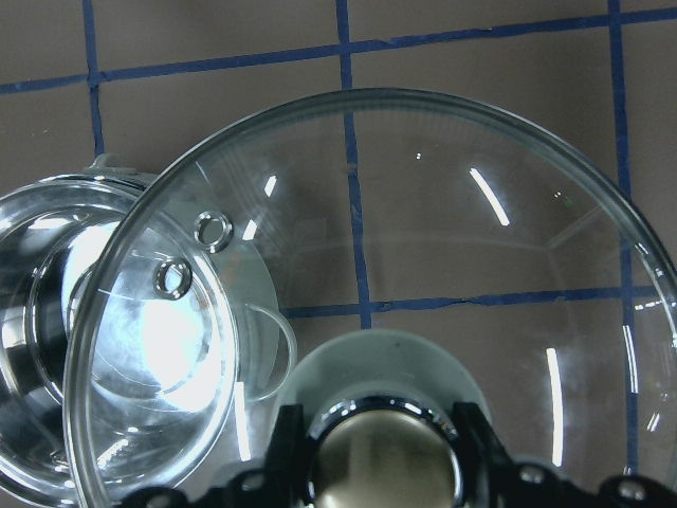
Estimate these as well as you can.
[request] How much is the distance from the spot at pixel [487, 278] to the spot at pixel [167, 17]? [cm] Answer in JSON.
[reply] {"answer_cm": 38.3}
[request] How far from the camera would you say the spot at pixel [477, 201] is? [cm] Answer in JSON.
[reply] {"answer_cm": 43.3}
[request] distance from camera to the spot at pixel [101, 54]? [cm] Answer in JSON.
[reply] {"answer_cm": 46.8}
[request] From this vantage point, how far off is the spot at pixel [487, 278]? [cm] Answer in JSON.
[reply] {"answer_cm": 44.5}
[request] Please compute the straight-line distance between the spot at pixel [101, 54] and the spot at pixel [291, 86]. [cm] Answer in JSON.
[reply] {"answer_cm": 18.7}
